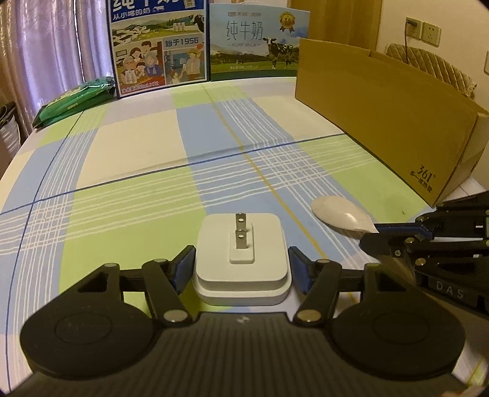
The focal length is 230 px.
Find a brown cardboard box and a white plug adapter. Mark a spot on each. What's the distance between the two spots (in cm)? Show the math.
Brown cardboard box: pixel (428, 132), depth ≈ 18.7 cm
White plug adapter: pixel (241, 258), depth ≈ 12.8 cm
Offset across the image ≈ 23.6 cm
Depth offset = 18.7 - 12.8 = 5.9 cm
Distance = √(offset across the image² + depth offset²) = √(23.6² + 5.9²) = 24.3 cm
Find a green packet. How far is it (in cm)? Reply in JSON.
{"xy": [92, 92], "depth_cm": 38.6}
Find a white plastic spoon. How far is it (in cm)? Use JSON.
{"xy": [336, 211], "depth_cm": 18.6}
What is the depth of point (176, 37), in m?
0.40
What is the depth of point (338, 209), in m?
0.19
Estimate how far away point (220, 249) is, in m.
0.14
